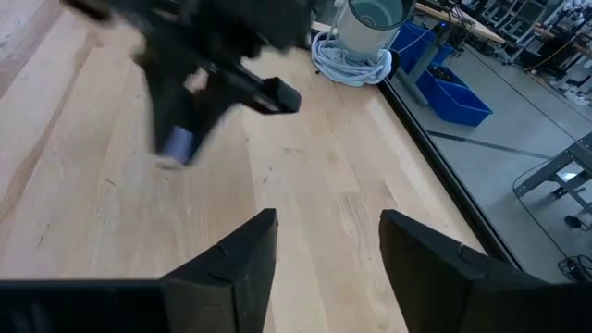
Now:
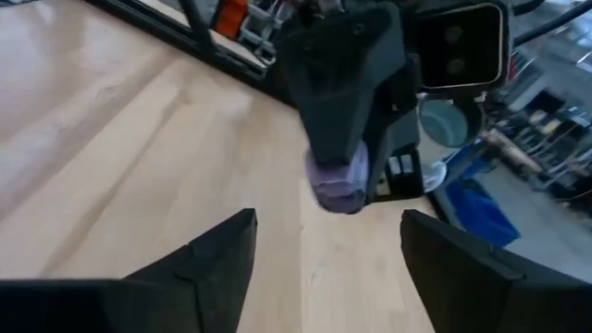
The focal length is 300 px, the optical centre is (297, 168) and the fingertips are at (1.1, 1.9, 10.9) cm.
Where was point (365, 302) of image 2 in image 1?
[319, 193]
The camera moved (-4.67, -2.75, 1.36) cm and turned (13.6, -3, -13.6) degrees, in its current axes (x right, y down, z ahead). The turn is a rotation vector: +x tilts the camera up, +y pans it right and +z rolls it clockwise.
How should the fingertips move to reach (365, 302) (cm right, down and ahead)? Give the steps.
In image 1: (319, 193)
Lens distortion: small
Corrected for the turn = (319, 193) rotated by (-13.6, 3, 13.6) degrees = (321, 274)
Parallax in x = 321 − 365 = -44 px
Pixels from centre = 321 − 297 = 24 px
Depth = (focal length × move right − pixels from centre × move ahead) / parallax = (300 × (-4.67) − 24 × 1.36) / (-44) = (-1401 − 32.64) / (-44) = -1433.64 / (-44) = 32.6 cm
Right of the camera ≈ 7.4 cm
Down from the camera ≈ 14.7 cm
From the fingertips = (right, down, depth) − fingertips = (7.4, 14.7, 32.6) − (1.1, 1.9, 10.9) = (6.3, 12.8, 21.7) cm
Between the fingers? no
